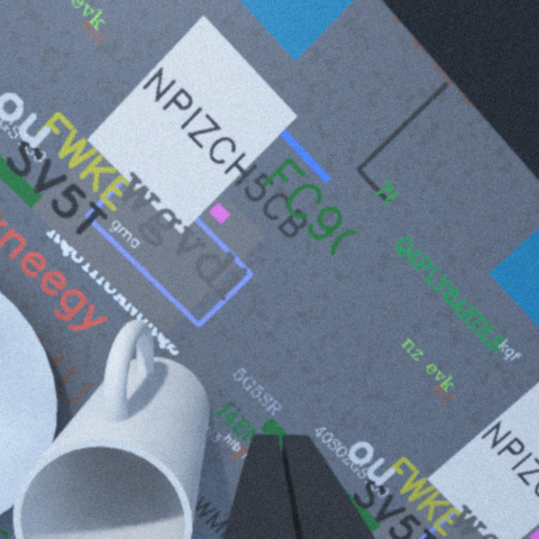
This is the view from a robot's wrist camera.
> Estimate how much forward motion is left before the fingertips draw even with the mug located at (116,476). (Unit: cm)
Around 13.6 cm to go.
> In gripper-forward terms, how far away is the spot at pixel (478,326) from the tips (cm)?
That'd be 16.5 cm.
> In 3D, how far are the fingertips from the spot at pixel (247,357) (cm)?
Roughly 17.0 cm.
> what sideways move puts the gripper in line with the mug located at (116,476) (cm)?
My estimate is 8.4 cm to the left.
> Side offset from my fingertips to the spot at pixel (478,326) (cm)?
It comes to 14.3 cm to the right.
